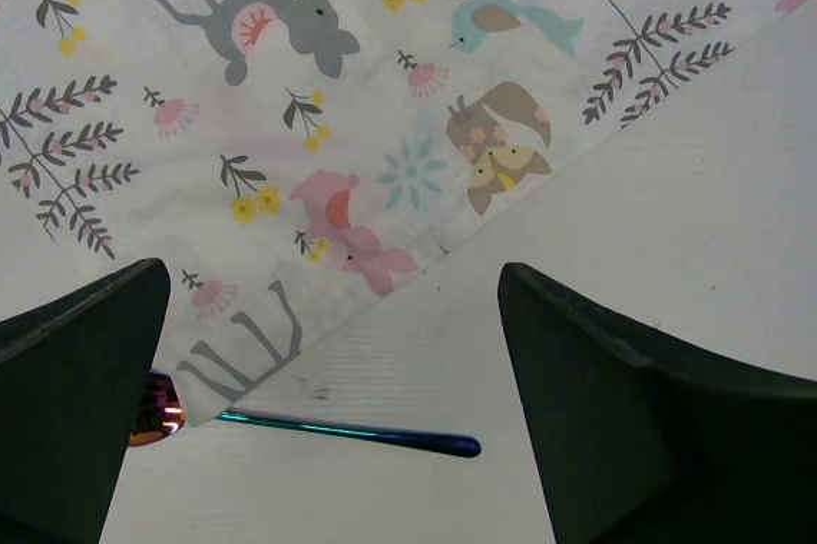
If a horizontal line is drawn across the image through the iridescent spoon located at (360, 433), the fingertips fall above it.
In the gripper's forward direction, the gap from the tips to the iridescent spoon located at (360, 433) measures 0.017 metres.
